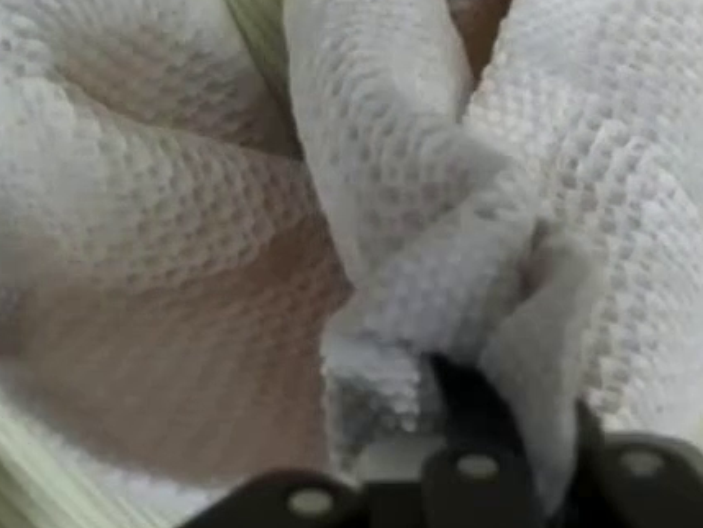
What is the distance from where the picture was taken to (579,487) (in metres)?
0.13

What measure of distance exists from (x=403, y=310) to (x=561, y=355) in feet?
0.07

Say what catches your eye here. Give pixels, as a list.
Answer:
- cloth (659, 136)

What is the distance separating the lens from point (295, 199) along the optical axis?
0.881 ft

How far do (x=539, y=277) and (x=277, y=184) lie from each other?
0.372 ft

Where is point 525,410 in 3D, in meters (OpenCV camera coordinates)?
(0.021, 0.018, 0.148)

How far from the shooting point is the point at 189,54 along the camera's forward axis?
0.28m

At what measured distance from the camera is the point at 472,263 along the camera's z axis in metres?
0.17

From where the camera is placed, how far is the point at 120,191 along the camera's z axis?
0.857 ft

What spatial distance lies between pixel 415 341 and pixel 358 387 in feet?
0.03

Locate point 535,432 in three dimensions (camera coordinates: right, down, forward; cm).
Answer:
(2.2, 2.0, 14.4)

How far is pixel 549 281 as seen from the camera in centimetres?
16.5

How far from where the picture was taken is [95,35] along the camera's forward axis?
0.876 feet

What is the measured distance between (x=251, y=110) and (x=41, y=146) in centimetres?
5.3

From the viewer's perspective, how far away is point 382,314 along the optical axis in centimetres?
16.3
